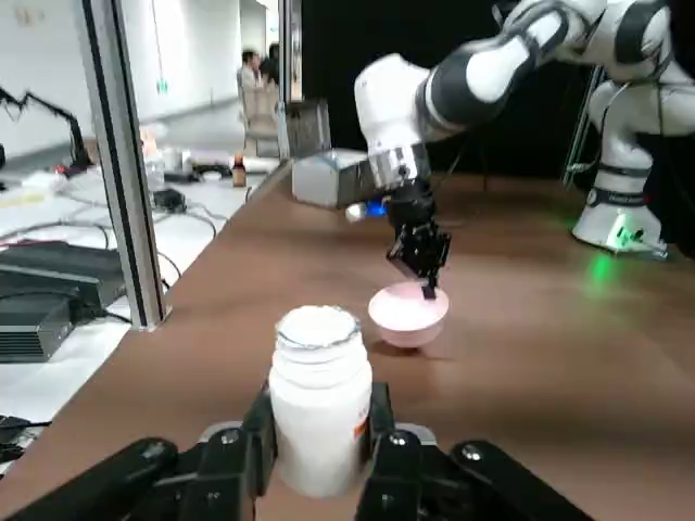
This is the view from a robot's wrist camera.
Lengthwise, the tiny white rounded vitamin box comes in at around 61 millimetres.
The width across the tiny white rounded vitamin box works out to 30 millimetres.
